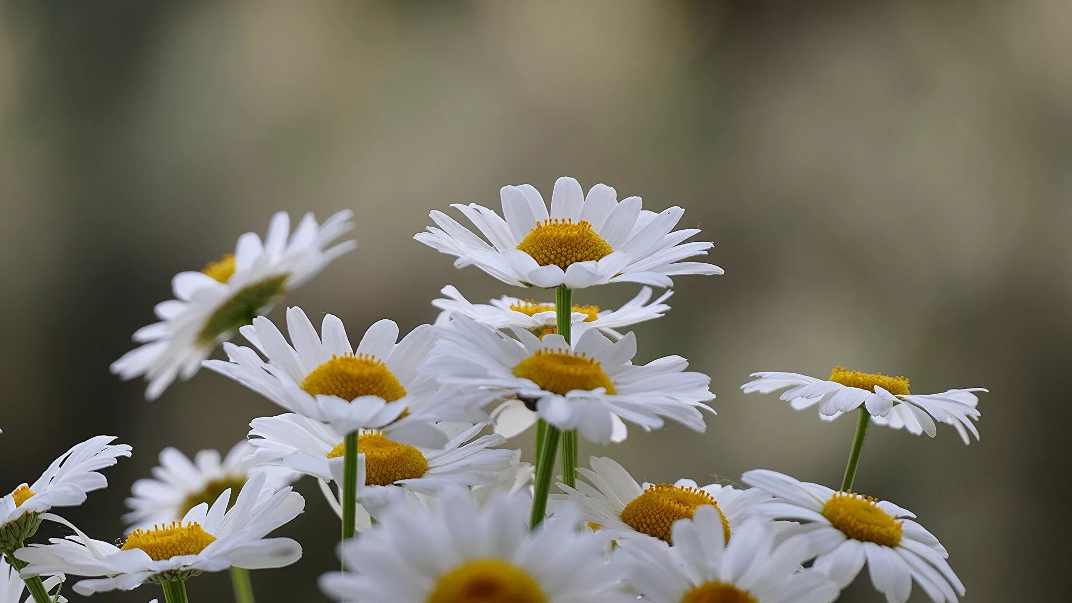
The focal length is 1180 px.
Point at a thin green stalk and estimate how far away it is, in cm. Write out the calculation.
Position in the image: (565, 332)
Edges: (563, 287), (571, 486)
Apparent span = sqrt((571 - 563)**2 + (486 - 287)**2) = 199 px
True span ~ 3.2 cm
Distance = focal length * true span / apparent span = 1180 * 3.2 / 199 = 19.0 cm
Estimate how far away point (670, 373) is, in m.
0.18
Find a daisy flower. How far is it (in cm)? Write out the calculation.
Position in the image: (570, 239)
Edges: (416, 235), (712, 246)
Apparent span = sqrt((712 - 416)**2 + (246 - 235)**2) = 296 px
True span ~ 5.1 cm
Distance = focal length * true span / apparent span = 1180 * 5.1 / 296 = 20.3 cm
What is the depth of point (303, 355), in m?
0.19
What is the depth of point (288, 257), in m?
0.17
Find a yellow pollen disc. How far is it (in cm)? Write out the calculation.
Position in the image: (667, 510)
Edges: (622, 513), (721, 509)
Apparent span = sqrt((721 - 622)**2 + (513 - 509)**2) = 99 px
True span ~ 1.6 cm
Distance = focal length * true span / apparent span = 1180 * 1.6 / 99 = 19.1 cm
